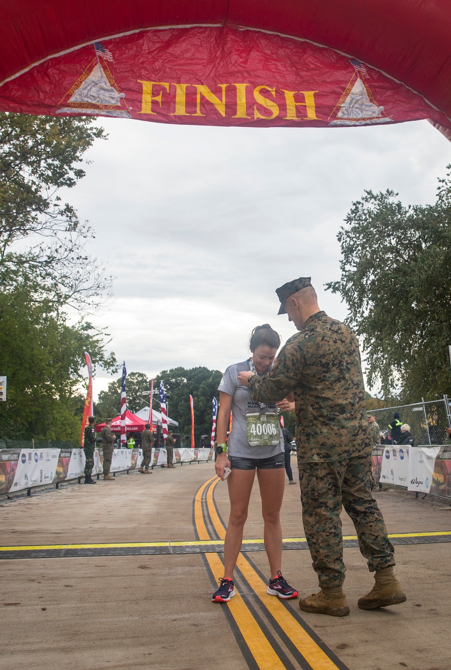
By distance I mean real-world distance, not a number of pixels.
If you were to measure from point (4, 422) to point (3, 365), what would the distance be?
3.96 metres

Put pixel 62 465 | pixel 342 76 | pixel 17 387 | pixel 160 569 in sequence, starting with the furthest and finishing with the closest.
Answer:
pixel 17 387, pixel 62 465, pixel 342 76, pixel 160 569

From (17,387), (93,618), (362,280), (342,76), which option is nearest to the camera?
(93,618)

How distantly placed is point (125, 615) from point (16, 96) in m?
5.04

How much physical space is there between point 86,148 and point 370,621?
64.1ft

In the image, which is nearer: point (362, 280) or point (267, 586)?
point (267, 586)

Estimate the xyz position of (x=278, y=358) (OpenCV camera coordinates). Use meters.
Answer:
(0.37, 0.16, 3.83)

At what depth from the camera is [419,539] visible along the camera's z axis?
620 centimetres

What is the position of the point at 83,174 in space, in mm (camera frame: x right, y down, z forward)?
(-5175, -5849, 20016)

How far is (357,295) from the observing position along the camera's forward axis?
2708 cm

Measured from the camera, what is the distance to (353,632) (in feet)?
10.6

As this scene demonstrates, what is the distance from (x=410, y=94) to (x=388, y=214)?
70.1 feet

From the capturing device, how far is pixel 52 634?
3.30 metres

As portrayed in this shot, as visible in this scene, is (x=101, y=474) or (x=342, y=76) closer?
(x=342, y=76)

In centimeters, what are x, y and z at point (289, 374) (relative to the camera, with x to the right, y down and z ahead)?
(44, 27, 375)

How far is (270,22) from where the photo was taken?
589cm

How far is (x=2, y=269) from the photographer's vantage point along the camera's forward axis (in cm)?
2867

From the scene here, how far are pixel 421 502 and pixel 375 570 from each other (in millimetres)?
7566

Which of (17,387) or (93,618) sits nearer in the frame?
(93,618)

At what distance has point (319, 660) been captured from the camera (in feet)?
9.20

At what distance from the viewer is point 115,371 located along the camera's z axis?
39.0m

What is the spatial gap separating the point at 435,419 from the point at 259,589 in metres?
11.7

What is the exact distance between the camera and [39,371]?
3262 cm
